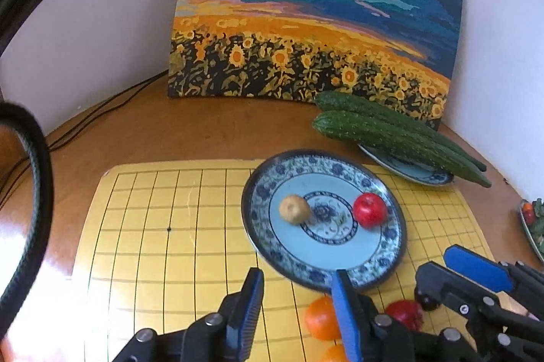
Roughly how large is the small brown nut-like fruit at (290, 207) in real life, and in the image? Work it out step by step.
Actual size ≈ 2.5 cm
Opposite edges: (280, 202), (309, 216)
Size in pixels = √((309 − 280)² + (216 − 202)²) = 32 px
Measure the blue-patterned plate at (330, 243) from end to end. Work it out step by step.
Actual size ≈ 14.3 cm
Opposite edges: (245, 185), (400, 258)
Size in pixels = √((400 − 245)² + (258 − 185)²) = 171 px
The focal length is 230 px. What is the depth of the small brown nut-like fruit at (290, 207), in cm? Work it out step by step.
Distance from the camera = focal length × actual size ÷ size in pixels = 230 × 2.5 ÷ 32 = 18.0 cm
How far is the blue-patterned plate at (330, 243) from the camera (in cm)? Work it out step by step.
Distance from the camera = focal length × actual size ÷ size in pixels = 230 × 14.3 ÷ 171 = 19.2 cm
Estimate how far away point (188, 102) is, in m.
0.285
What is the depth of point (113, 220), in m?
0.159
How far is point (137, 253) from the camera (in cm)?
15.0
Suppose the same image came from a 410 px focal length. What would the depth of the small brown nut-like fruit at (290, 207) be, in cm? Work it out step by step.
Distance from the camera = focal length × actual size ÷ size in pixels = 410 × 2.5 ÷ 32 = 32.0 cm
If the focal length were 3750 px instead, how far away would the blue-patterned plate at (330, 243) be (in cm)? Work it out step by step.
Distance from the camera = focal length × actual size ÷ size in pixels = 3750 × 14.3 ÷ 171 = 313.6 cm
